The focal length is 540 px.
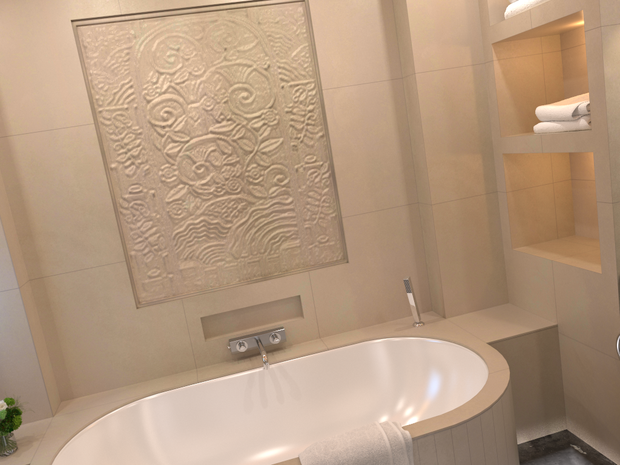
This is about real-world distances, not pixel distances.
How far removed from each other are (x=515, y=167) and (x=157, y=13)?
1851 millimetres

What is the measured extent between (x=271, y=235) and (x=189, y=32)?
1.02 meters

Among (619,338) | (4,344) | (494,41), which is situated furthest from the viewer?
(494,41)

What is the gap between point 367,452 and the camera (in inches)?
67.5

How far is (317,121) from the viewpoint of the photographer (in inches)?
105

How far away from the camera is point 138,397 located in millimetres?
2441

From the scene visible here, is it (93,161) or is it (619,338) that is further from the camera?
(93,161)

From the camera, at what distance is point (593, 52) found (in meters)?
1.96

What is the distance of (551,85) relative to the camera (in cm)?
265

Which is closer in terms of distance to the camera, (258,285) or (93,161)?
(93,161)

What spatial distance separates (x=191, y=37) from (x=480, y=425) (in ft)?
6.67

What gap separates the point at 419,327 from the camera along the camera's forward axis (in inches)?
107

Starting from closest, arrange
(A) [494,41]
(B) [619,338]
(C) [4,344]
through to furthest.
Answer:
(B) [619,338] < (C) [4,344] < (A) [494,41]

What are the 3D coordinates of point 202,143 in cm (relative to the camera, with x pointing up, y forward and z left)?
(42, 255, 51)

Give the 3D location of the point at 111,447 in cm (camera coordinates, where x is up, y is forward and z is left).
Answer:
(-93, 232, 86)

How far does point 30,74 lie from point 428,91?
180cm

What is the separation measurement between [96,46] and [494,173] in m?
1.99

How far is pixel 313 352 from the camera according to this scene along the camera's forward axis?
263 cm

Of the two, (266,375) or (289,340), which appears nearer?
(266,375)

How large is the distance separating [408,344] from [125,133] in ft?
5.52

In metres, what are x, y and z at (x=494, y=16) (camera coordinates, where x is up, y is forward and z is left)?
(1.02, 2.54, -0.87)

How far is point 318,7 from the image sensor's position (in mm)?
2565

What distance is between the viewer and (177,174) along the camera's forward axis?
2542 millimetres
